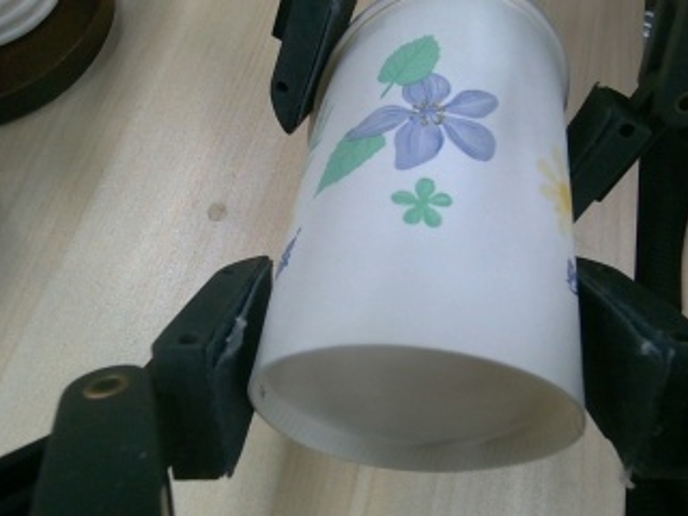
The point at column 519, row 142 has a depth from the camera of 6.8 cm.
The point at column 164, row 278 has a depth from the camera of 14.8 cm.
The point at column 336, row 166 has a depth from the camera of 7.1 cm.
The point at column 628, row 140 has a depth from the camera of 9.9 cm.
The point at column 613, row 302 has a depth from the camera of 6.9 cm.
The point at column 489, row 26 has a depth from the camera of 8.0 cm.
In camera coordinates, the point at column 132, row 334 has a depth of 14.1 cm.
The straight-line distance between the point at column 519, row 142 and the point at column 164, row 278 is 11.6 cm.
